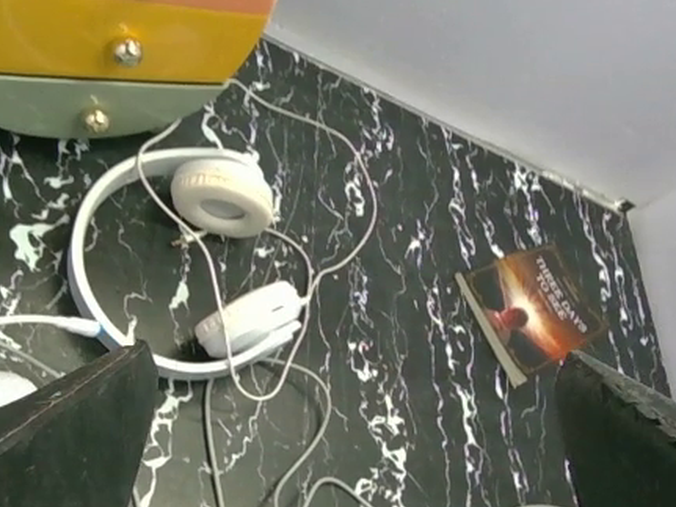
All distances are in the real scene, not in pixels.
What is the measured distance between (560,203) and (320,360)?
1.760ft

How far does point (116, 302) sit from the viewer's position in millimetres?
547

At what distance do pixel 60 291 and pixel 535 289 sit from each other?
1.867 feet

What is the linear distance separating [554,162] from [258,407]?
652 mm

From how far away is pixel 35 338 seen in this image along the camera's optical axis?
50.2cm

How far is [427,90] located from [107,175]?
1.599ft

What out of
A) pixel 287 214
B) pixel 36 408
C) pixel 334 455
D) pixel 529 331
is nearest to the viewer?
pixel 36 408

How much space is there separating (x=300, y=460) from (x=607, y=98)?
2.152ft

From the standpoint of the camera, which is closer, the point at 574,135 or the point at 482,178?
the point at 482,178

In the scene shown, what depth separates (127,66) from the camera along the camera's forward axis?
0.50 meters

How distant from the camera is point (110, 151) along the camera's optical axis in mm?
610

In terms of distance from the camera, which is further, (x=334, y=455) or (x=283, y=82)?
(x=283, y=82)

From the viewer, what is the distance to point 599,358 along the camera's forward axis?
87.6cm

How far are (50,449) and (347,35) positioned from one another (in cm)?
79.0

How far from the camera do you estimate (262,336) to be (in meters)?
0.53

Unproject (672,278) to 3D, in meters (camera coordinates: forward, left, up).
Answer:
(1.031, -0.520, -0.039)

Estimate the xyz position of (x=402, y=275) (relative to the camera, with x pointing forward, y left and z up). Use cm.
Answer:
(74.2, -7.1, -2.4)

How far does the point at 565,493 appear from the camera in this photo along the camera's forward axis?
0.73 meters

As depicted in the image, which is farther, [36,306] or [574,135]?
[574,135]

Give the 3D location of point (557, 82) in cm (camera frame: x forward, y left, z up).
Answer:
(89.5, -29.3, 22.7)

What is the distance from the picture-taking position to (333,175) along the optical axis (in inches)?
29.73

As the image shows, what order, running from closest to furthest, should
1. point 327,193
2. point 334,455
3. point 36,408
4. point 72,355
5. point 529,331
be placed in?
point 36,408 → point 72,355 → point 334,455 → point 327,193 → point 529,331

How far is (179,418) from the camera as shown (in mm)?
532
